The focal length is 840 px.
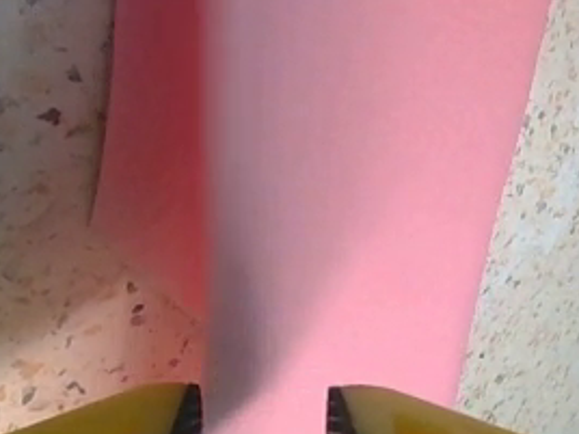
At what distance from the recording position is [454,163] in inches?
5.94

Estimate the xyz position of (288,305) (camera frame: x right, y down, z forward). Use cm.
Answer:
(0.0, 1.3, 12.8)

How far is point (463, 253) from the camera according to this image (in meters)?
0.172

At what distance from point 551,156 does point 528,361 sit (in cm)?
7.7

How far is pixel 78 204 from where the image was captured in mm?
96

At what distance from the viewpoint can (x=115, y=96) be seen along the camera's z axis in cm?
9.2

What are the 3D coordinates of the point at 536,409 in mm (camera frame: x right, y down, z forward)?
(77, 59, 274)

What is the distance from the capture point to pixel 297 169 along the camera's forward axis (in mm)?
116

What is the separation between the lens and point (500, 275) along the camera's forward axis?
7.92 inches

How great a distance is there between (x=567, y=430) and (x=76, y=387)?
0.246 m

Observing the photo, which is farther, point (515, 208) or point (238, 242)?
point (515, 208)

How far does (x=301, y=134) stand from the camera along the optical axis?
11.3 cm

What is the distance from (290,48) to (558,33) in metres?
0.082

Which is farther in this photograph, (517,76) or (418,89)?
(517,76)

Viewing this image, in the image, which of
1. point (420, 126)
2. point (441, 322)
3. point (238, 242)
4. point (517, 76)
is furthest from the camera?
point (441, 322)

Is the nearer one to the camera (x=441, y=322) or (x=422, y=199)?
(x=422, y=199)

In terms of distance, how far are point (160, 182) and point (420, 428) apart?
4.2 cm

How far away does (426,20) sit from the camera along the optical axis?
0.124 metres

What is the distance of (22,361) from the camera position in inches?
4.02

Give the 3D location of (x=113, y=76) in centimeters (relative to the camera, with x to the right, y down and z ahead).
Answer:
(-1.9, -1.5, 9.0)

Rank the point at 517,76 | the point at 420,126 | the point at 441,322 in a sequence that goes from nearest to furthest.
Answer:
the point at 420,126, the point at 517,76, the point at 441,322
